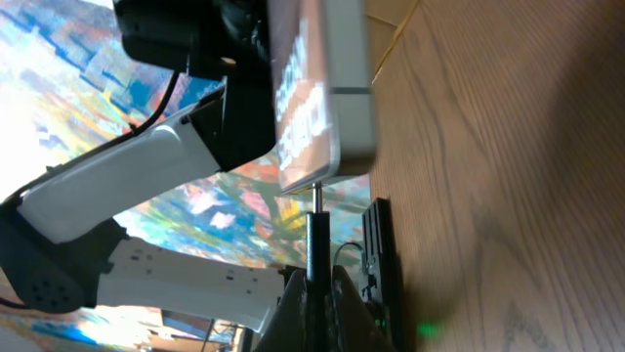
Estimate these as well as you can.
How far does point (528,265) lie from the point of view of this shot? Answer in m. Somewhere near 0.264 meters.
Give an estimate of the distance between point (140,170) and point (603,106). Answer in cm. Just about 37.3 centimeters.
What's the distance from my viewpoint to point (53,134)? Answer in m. Close to 1.001 meters.
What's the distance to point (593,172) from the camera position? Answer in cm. I'd estimate 23.4 centimeters.
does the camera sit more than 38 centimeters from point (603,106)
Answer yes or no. No
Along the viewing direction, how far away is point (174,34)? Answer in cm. Looks like 21.8 centimeters.
